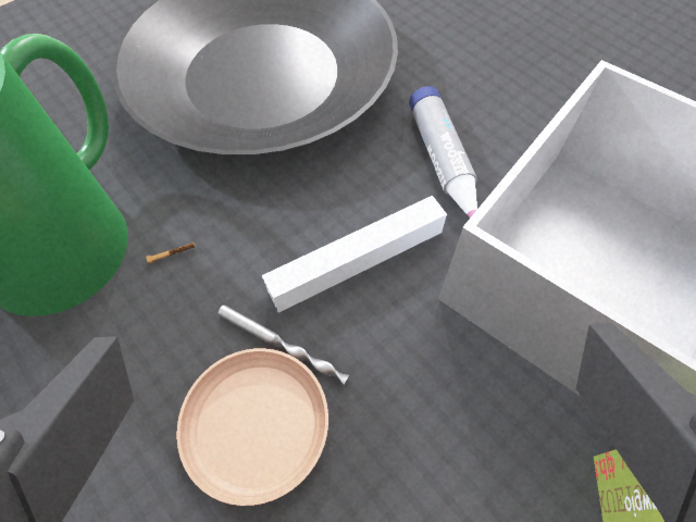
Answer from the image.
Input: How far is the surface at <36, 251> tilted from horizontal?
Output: 90 deg.
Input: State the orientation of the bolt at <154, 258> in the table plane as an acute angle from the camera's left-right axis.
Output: 22 deg.
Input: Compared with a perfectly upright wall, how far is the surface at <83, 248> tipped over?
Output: 0 deg.
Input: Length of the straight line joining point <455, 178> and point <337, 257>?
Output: 7.9 cm.
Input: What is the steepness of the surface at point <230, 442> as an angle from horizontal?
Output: 0 deg.
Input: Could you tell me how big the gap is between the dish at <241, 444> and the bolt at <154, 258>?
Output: 6.9 cm.
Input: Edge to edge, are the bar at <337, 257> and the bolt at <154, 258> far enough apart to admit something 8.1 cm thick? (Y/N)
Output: N.
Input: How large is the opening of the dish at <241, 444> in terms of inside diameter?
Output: 6.2 cm.
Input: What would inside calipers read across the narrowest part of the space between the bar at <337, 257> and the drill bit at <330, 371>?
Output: 1.1 cm.
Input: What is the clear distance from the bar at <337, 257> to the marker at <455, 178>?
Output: 1.3 cm.
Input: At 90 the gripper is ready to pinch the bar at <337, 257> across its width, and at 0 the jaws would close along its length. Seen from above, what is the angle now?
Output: 27 deg.
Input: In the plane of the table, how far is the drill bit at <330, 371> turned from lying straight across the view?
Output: 29 deg.
